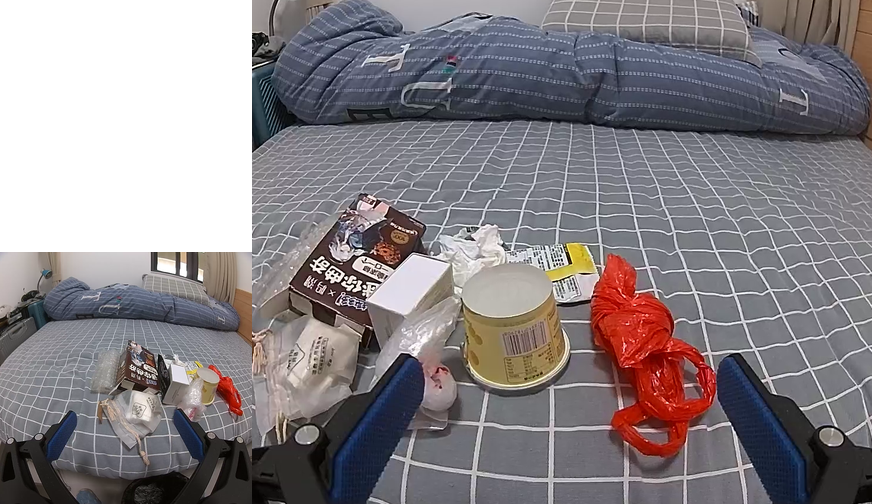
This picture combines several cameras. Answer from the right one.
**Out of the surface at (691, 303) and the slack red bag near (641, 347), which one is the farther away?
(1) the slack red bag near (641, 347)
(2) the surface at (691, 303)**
(2) the surface at (691, 303)

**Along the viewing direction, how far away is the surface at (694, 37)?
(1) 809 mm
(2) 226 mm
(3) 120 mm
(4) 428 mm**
(1) 809 mm

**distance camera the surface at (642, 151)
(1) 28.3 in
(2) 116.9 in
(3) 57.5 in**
(1) 28.3 in

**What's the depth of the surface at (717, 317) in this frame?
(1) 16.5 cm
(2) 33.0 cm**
(2) 33.0 cm

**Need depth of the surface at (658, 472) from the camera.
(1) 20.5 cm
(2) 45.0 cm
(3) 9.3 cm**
(1) 20.5 cm

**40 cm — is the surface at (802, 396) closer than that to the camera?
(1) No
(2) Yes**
(2) Yes

